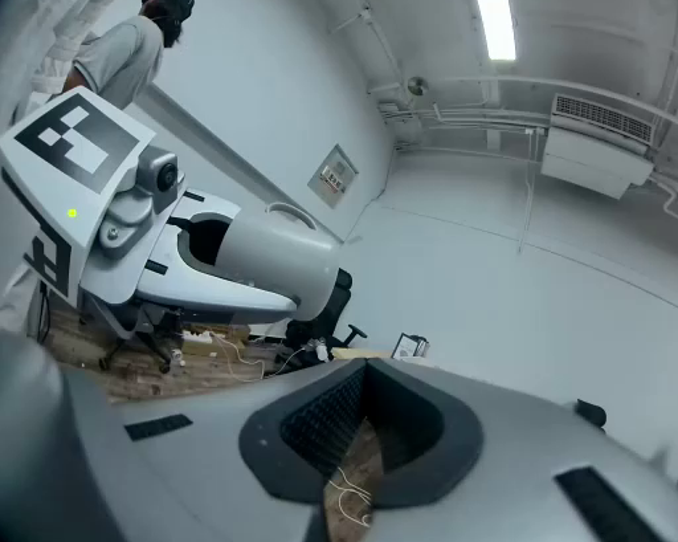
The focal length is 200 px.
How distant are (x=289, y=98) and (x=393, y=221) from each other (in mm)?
1561

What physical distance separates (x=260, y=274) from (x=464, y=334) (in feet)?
5.595

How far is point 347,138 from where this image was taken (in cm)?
177.8

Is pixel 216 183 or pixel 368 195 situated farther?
pixel 368 195

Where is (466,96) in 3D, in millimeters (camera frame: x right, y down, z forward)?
(1158, -1659, 1267)

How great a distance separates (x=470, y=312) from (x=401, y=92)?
219.1 centimetres

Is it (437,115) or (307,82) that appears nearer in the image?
(307,82)

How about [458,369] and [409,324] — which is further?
[409,324]

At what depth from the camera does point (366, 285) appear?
6.770 ft

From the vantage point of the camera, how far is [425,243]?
1823 mm

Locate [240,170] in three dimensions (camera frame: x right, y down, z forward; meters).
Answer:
(-0.759, -0.747, 1.355)

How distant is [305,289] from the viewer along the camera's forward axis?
15.4cm

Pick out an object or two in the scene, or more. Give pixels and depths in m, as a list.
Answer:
- small control panel (333, 174): 1.854 m
- walls (531, 285): 1.158 m

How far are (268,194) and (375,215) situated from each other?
1256 millimetres

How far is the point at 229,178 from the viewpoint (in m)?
1.331

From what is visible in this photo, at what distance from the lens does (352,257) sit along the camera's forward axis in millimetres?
2286

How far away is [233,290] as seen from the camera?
0.114m

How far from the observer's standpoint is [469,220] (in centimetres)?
162.5
